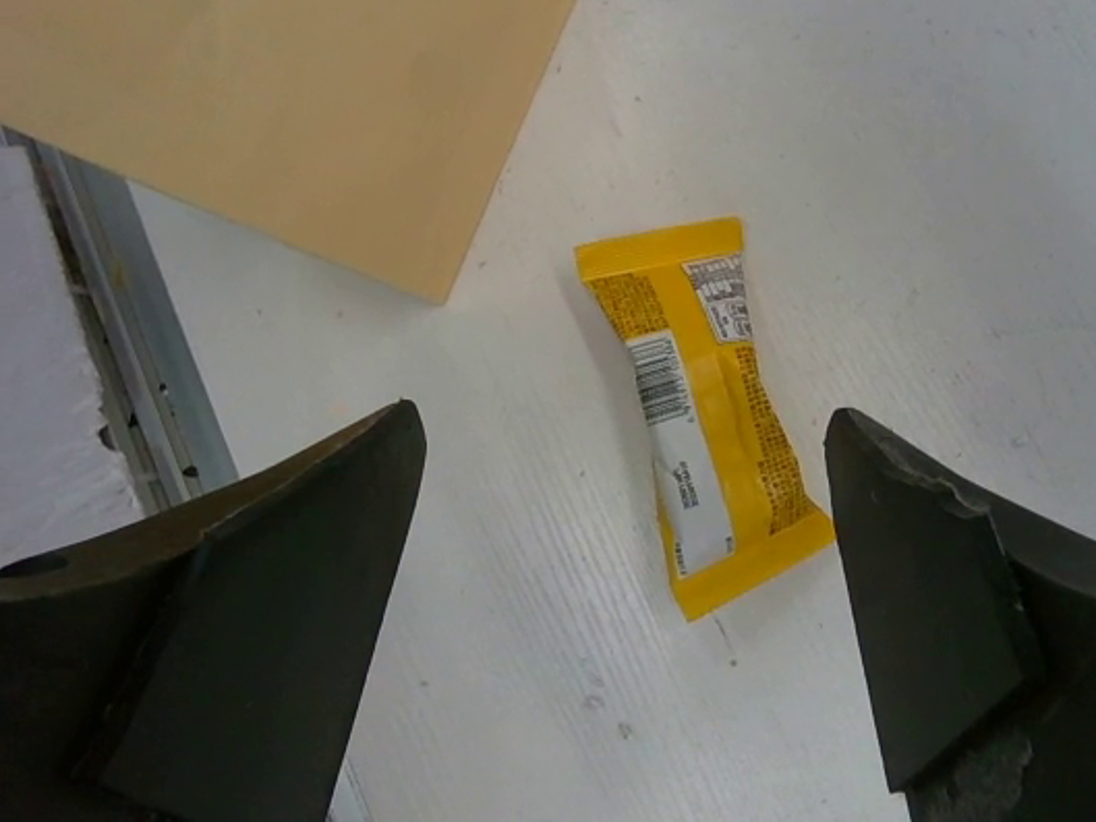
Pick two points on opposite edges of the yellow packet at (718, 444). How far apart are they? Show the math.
Actual size ≈ 13.3 cm
Edges: (656, 233), (759, 583)
Apparent size = √((759 − 656)² + (583 − 233)²) = 365 px
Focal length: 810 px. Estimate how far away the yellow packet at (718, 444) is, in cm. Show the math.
Distance = focal length × actual size ÷ apparent size = 810 × 13.3 ÷ 365 = 29.5 cm
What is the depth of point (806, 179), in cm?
32.0
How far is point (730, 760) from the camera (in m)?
0.294
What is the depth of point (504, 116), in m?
0.325
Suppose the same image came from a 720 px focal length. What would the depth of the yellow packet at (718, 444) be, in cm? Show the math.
Distance = focal length × actual size ÷ apparent size = 720 × 13.3 ÷ 365 = 26.2 cm
